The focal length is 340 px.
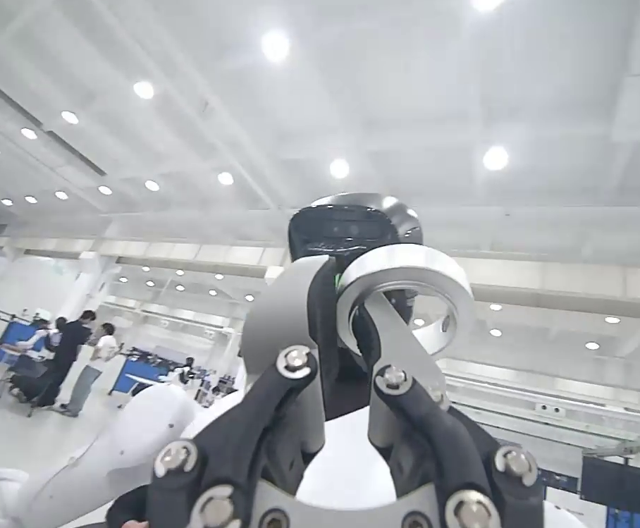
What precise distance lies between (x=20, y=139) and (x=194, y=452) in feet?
22.817

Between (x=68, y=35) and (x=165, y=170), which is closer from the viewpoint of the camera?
(x=68, y=35)

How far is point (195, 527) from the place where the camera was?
5.4 centimetres

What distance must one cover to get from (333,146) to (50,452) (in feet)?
13.867

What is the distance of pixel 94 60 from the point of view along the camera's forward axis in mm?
3614

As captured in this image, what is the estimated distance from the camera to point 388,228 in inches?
14.27

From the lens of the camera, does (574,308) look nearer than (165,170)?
Yes

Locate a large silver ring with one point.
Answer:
(407, 298)

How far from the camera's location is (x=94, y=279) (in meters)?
6.789

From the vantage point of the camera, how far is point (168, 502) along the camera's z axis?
63mm

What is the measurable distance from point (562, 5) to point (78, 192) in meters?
6.836

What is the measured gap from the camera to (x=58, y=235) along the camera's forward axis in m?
7.093

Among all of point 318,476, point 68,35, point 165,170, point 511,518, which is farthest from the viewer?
point 165,170

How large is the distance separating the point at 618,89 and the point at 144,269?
7.424m

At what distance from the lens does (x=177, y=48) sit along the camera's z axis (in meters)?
3.243

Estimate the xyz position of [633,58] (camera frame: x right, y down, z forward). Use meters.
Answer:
(2.146, -1.435, 2.117)

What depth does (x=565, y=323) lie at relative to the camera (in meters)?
4.165

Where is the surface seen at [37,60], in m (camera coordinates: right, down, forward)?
(-3.123, -2.248, 3.822)
